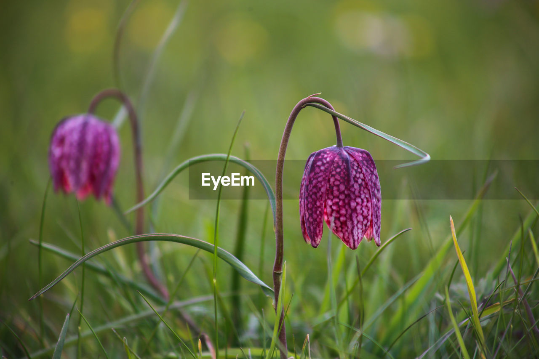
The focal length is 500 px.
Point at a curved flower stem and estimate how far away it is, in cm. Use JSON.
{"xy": [279, 203], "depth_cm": 17.7}
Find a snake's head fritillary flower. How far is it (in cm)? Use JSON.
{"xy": [340, 195], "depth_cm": 18.5}
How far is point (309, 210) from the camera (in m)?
0.187
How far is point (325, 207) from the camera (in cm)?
18.7
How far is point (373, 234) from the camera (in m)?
0.189
